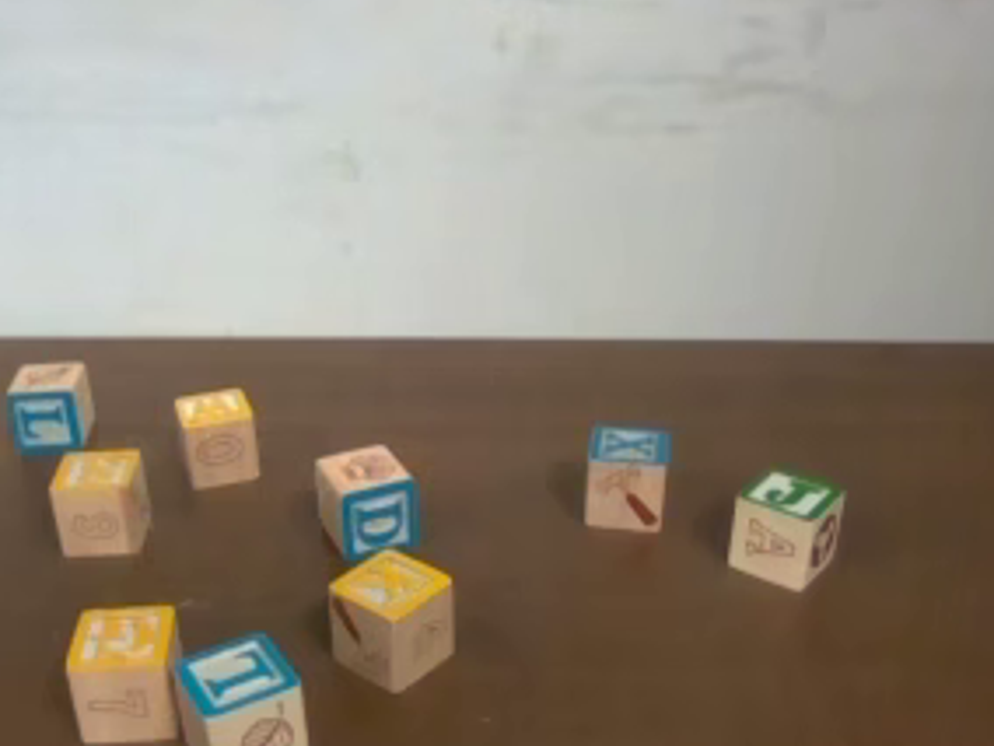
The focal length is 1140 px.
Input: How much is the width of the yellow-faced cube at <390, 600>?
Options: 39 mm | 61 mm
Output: 39 mm
